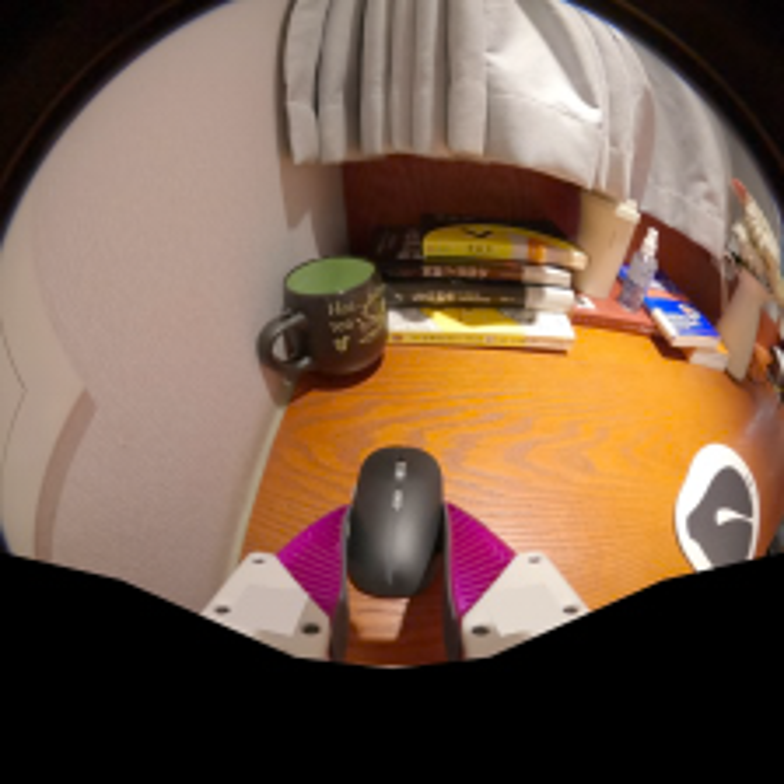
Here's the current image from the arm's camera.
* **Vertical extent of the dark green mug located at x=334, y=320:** 10 cm
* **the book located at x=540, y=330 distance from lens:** 30 cm
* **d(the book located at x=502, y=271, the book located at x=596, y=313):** 15 cm
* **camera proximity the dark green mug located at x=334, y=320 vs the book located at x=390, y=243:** The dark green mug
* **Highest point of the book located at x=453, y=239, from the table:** 9 cm
